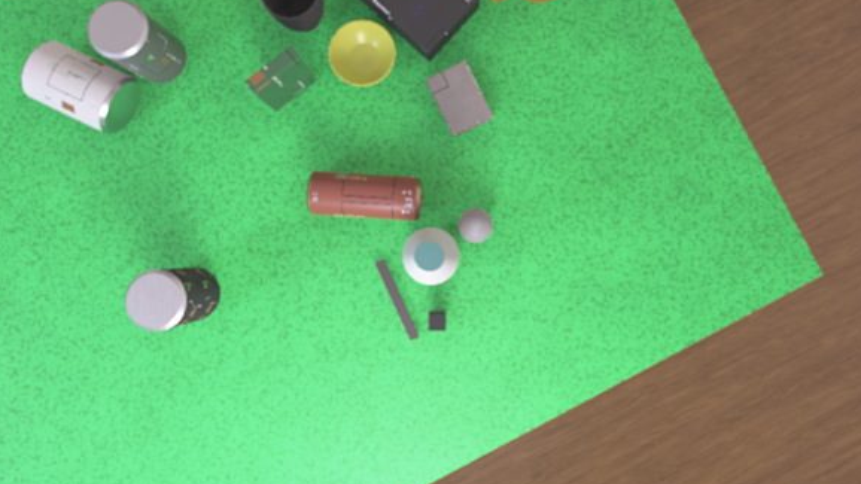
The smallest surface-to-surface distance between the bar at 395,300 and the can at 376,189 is 0.051 meters.
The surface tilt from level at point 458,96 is 0°.
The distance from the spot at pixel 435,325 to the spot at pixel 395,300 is 0.071 meters.
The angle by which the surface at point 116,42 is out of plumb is 90°.
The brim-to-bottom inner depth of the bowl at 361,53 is 0.026 meters.
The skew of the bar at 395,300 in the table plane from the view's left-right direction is 65°.
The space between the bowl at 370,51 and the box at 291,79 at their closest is 0.024 meters.
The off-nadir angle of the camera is 2°.
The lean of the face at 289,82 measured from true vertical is 0°.
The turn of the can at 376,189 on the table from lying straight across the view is 4°.
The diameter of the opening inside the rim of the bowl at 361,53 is 0.078 meters.
